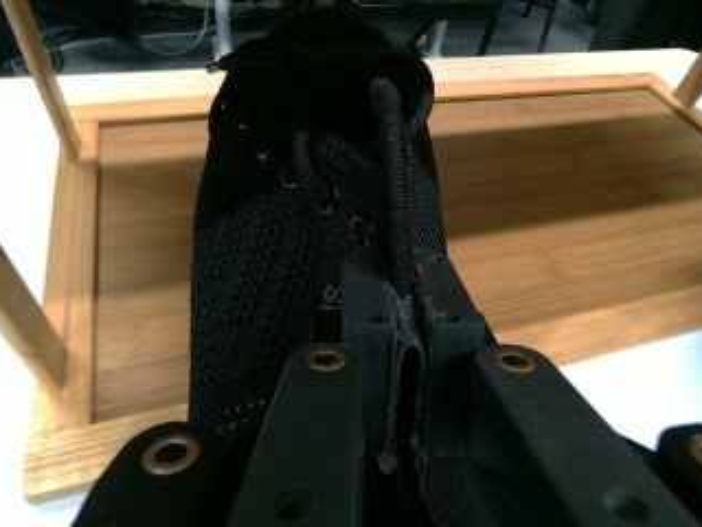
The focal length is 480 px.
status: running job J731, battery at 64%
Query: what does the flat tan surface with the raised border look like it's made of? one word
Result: wood
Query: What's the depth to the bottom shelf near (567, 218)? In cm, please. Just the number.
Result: 28.1
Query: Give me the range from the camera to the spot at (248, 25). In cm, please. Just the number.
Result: 160.8
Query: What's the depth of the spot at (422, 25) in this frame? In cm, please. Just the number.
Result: 127.8
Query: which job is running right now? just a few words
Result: job J731
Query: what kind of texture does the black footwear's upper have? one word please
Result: mesh
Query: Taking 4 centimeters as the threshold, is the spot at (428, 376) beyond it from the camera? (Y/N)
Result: Y
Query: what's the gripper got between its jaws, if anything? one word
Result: shoelace
